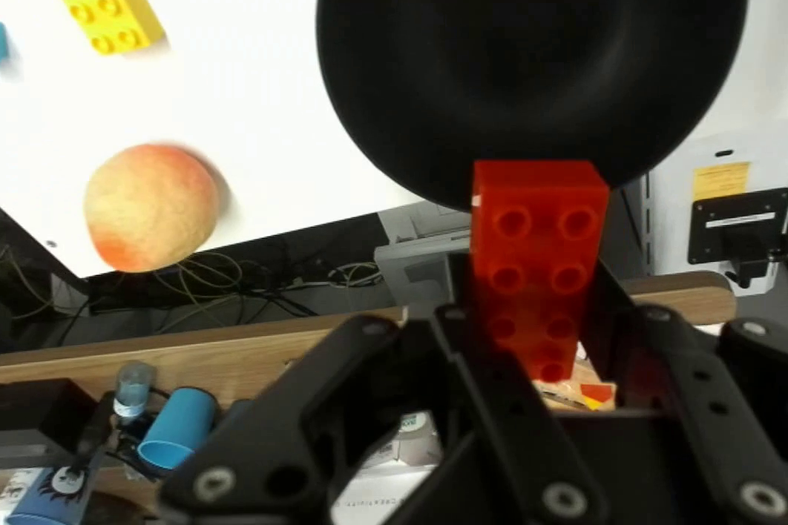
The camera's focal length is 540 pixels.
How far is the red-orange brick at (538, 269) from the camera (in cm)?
14.5
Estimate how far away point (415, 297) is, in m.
1.239
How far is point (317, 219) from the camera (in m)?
0.384
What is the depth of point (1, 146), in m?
0.362
